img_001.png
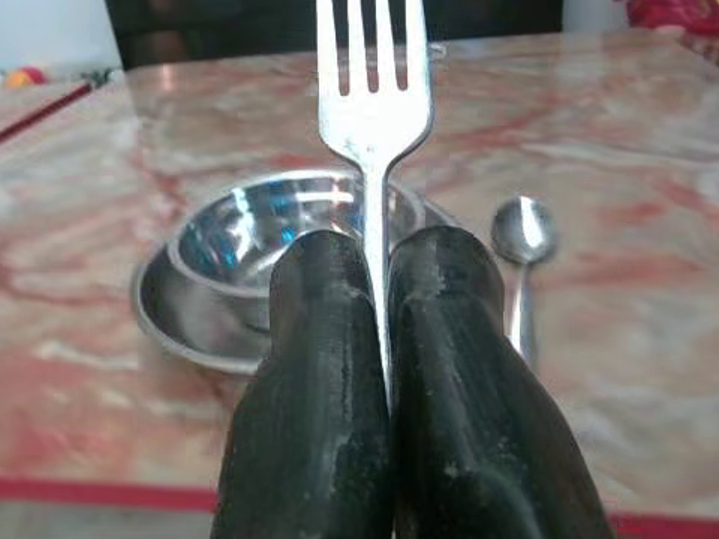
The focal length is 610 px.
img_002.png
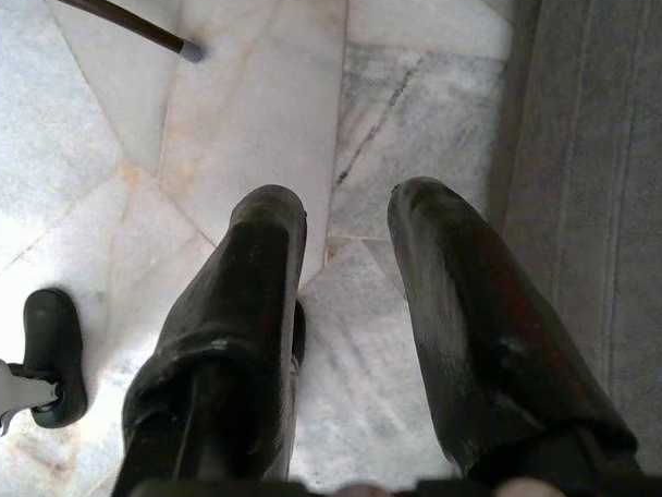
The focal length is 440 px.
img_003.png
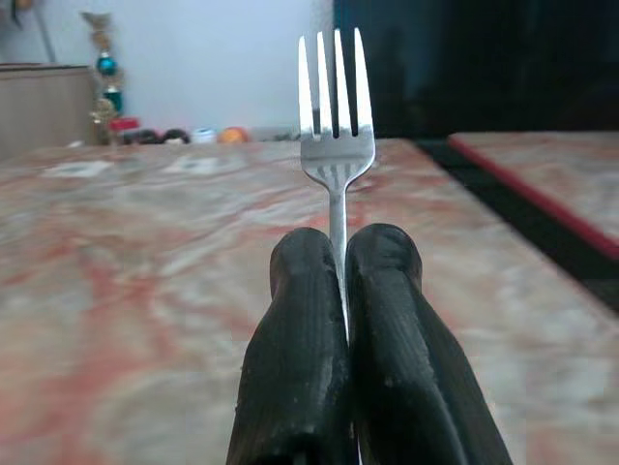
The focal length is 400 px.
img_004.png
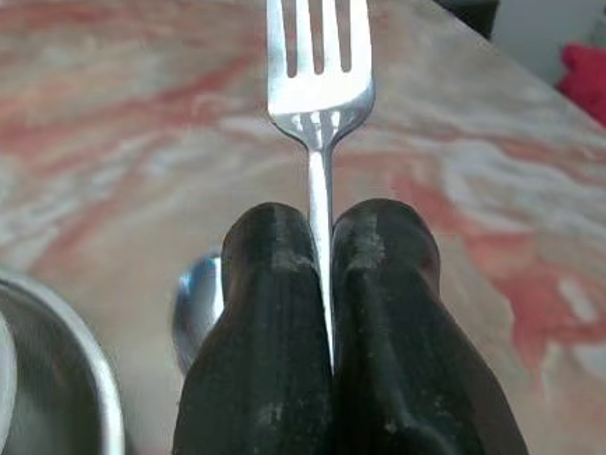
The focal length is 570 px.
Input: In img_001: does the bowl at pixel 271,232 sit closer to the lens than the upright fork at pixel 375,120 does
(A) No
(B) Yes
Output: A
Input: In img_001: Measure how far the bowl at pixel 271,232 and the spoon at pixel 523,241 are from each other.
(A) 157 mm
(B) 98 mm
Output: A
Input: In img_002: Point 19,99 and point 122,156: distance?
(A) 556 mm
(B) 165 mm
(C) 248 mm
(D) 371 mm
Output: B
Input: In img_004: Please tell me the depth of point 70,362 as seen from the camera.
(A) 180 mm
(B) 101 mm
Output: A
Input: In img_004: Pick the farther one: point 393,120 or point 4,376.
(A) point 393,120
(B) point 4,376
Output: A
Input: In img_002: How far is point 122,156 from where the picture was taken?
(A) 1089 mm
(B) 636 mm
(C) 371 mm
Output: B
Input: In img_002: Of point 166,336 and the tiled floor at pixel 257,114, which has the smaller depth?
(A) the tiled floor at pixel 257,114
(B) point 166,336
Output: B
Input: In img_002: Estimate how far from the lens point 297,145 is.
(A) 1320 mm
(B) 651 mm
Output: B
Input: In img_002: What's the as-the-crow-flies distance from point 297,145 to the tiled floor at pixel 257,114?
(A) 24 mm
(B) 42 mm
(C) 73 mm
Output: C
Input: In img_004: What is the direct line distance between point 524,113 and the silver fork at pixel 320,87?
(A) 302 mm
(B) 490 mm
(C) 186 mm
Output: A
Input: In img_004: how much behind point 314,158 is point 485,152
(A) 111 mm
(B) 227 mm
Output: B
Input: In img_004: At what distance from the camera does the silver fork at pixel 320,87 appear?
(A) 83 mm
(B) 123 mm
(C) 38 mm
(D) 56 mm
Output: B
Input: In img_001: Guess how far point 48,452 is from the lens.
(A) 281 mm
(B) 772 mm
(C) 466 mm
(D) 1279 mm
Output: A
